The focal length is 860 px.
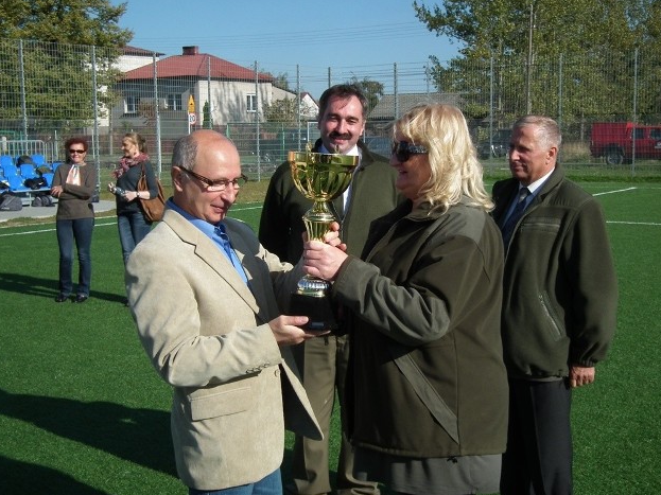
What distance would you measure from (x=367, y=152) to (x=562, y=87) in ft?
91.9

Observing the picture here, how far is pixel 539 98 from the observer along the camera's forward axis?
3149 centimetres

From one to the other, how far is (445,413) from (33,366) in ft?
18.5

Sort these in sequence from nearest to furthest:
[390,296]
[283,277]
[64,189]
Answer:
1. [390,296]
2. [283,277]
3. [64,189]

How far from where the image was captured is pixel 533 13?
39711 mm

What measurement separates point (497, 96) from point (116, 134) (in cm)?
1389

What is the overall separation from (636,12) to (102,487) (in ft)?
202

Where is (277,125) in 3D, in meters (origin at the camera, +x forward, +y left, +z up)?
(30.39, 1.86, 4.29)

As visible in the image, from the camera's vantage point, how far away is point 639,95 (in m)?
30.0

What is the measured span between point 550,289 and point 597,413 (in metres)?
2.51

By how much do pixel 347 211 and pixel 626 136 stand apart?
27839 mm

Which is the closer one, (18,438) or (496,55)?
(18,438)

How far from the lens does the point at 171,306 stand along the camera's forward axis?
110 inches

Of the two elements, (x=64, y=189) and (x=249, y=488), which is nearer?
(x=249, y=488)

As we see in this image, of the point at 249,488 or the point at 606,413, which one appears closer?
the point at 249,488

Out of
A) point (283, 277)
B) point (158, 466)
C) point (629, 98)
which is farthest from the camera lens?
point (629, 98)

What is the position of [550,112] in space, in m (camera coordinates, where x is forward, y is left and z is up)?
(31.33, -7.95, 4.88)

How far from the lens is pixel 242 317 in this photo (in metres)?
2.98

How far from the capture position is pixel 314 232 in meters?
3.12

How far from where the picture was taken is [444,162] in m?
2.91

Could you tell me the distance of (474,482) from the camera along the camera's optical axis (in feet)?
9.55

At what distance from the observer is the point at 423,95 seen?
103 ft

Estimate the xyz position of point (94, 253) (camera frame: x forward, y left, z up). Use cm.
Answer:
(1421, 387, -10)
